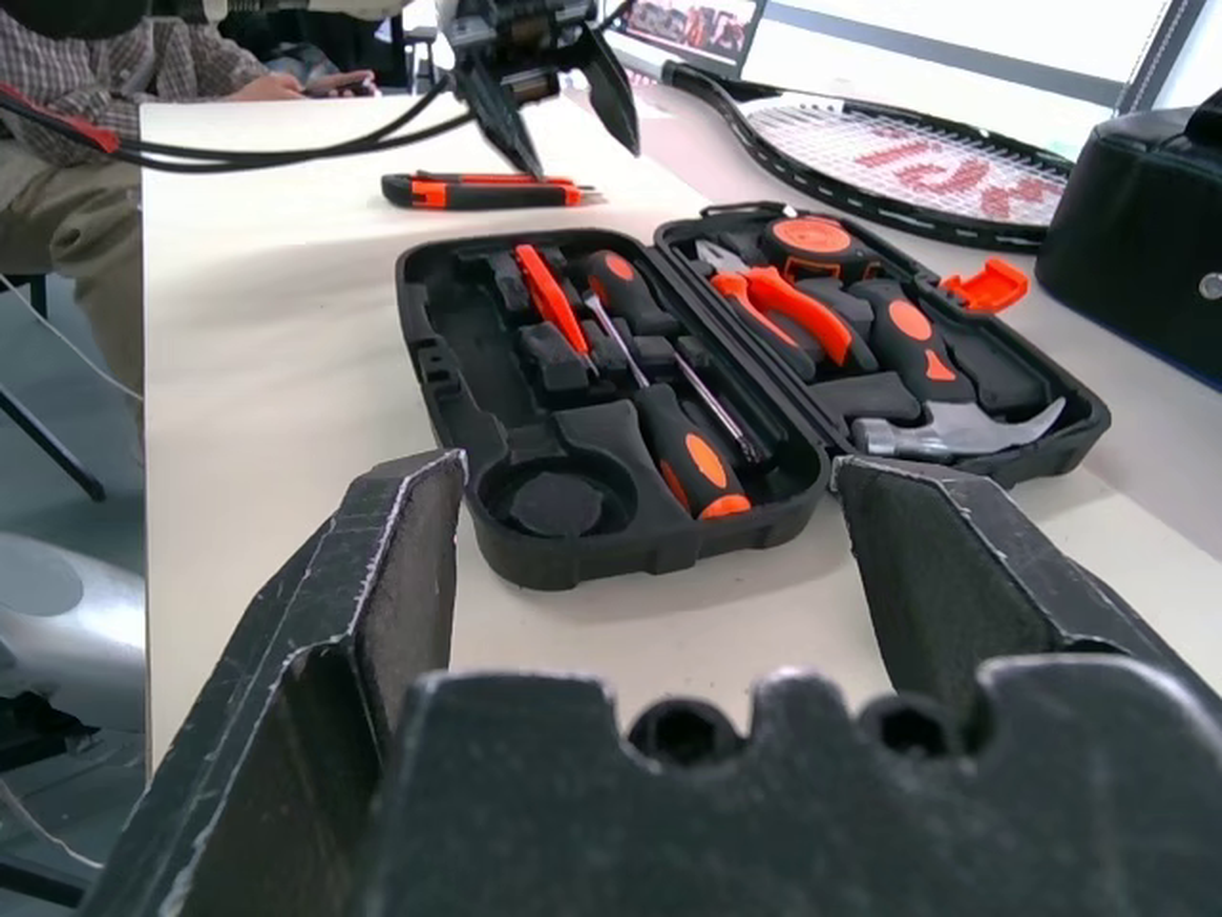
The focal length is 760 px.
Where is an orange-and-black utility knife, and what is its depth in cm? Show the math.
Position in the image: (487, 190)
Endpoints: (382, 190), (600, 195)
Span in pixels = √((600 − 382)² + (195 − 190)²) = 218 px
Actual span ≈ 15.5 cm
Distance from the camera = focal length × actual span / span in pixels = 760 × 15.5 / 218 = 54.0 cm
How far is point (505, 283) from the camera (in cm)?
39.5
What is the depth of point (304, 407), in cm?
33.5
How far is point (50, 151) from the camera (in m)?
1.00
